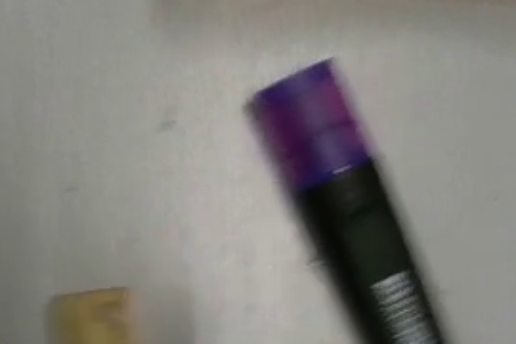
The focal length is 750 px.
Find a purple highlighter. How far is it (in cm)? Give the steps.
Location: (302, 111)
Endpoints: (319, 251), (396, 216)
Size in pixels = sqrt((396 - 319)^2 + (251 - 216)^2) = 85 px
Physical size: about 2.5 cm
Distance from the camera = focal length * physical size / size in pixels = 750 * 2.5 / 85 = 22.1 cm
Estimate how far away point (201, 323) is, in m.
0.234
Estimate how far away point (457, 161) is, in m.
0.241
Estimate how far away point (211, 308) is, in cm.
23.4
